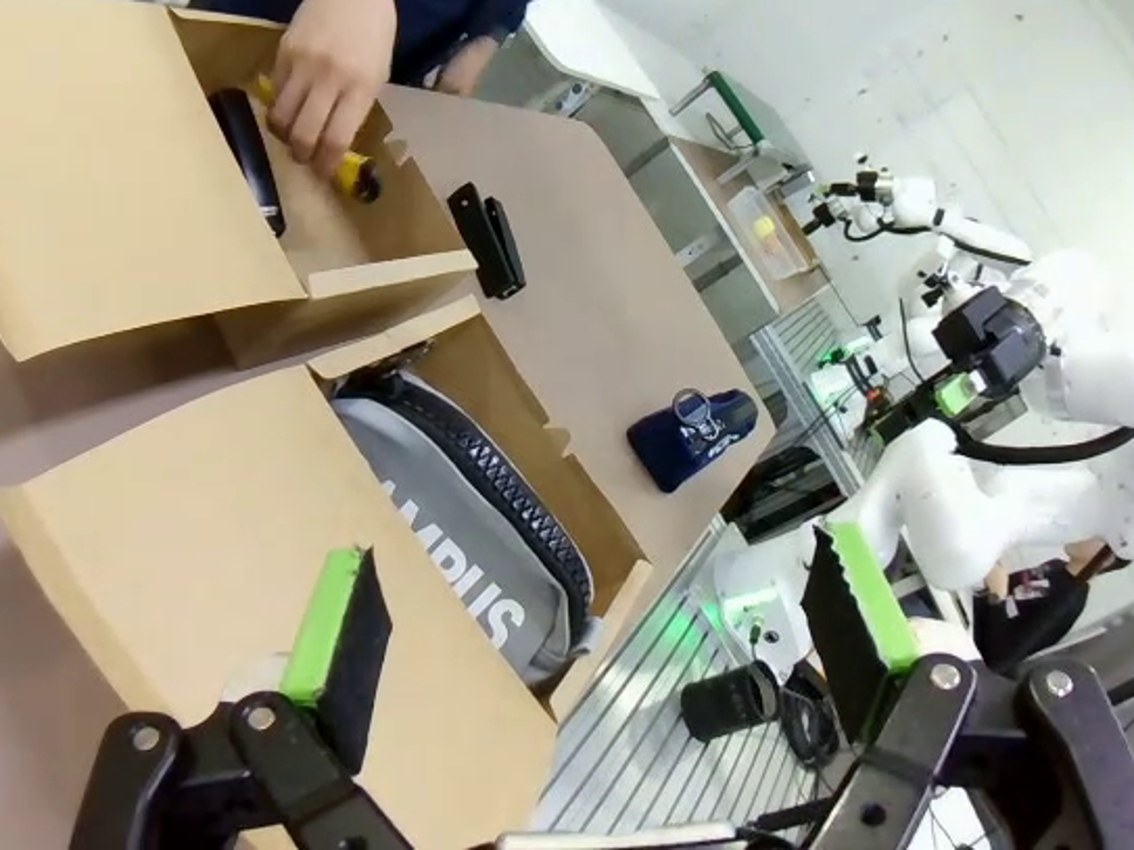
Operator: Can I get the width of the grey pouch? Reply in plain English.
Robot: The estimated width of the grey pouch is 6.4 cm.
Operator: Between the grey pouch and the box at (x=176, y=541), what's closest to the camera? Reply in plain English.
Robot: The grey pouch and the box at (x=176, y=541) differ in depth, and the closer of them is the box.
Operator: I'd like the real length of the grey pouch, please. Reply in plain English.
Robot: Measured end to end, the grey pouch is approximately 20.3 cm.
